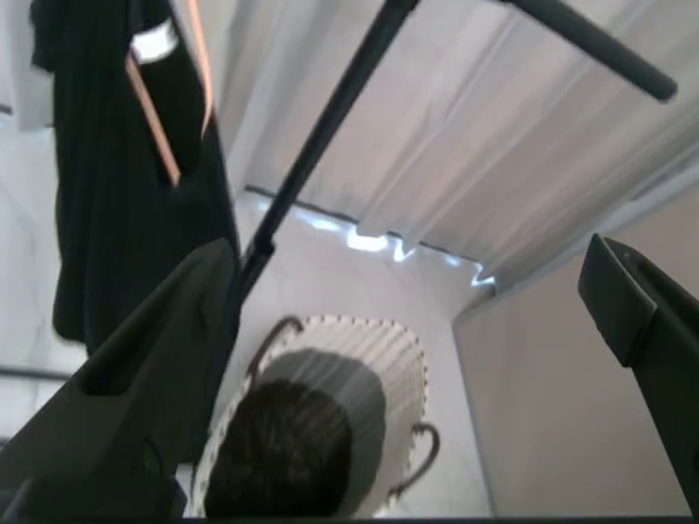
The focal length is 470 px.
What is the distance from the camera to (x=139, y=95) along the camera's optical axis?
34.6 cm

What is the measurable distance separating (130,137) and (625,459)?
1.257 m

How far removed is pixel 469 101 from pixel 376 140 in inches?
11.90

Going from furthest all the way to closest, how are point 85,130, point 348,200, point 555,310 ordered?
point 348,200
point 555,310
point 85,130

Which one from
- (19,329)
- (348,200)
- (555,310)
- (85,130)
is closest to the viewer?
(85,130)

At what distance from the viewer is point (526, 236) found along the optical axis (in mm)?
1818

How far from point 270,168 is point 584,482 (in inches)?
50.47

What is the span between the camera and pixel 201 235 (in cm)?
34.8

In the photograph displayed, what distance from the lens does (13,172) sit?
4.095 feet

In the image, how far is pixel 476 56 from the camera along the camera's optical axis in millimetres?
1203

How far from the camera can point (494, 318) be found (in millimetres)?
1616

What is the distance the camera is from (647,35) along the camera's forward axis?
116.9 cm

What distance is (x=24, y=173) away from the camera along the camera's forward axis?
4.135 ft

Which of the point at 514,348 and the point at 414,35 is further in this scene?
the point at 514,348

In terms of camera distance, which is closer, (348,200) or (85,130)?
(85,130)

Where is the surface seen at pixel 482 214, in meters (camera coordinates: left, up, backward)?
(-0.503, 0.179, -1.762)

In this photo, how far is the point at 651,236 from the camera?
1199 millimetres

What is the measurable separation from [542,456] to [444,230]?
0.863m

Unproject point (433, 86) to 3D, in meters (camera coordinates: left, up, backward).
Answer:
(-0.231, 0.484, -1.292)

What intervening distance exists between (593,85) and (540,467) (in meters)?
1.086

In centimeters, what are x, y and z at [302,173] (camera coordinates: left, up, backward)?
(5.0, 9.4, -51.0)

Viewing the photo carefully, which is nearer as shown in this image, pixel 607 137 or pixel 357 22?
pixel 357 22

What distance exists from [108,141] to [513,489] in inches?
53.86
